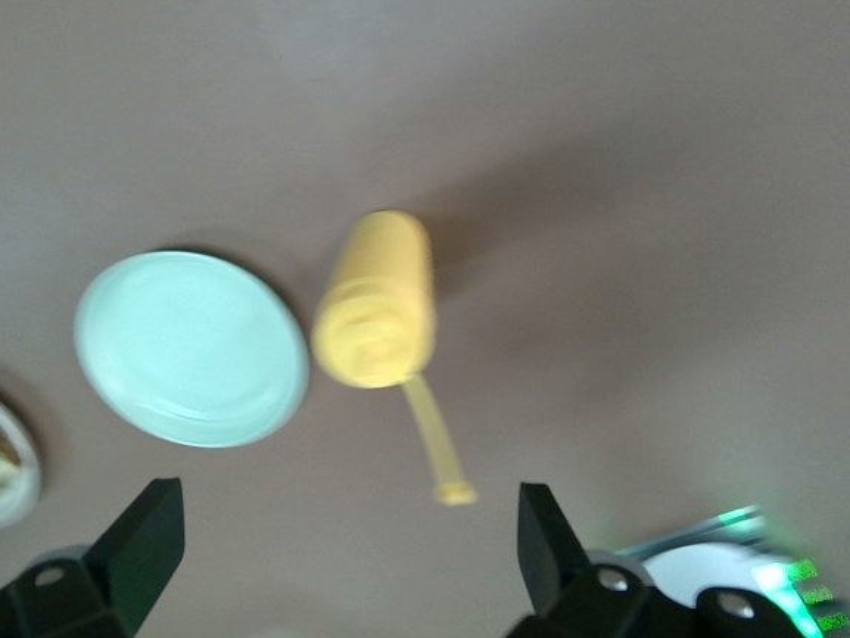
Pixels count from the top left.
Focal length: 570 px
After the wrist spins the camera 360 degrees about its viewing axis, where does the mint green plate @ (192, 349) appear, right or left? Answer in JSON.
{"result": "left"}
Suppose the robot wants the mint green plate @ (192, 349) dead centre in its view. Should it rotate the camera right or left? Answer in JSON.
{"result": "left"}
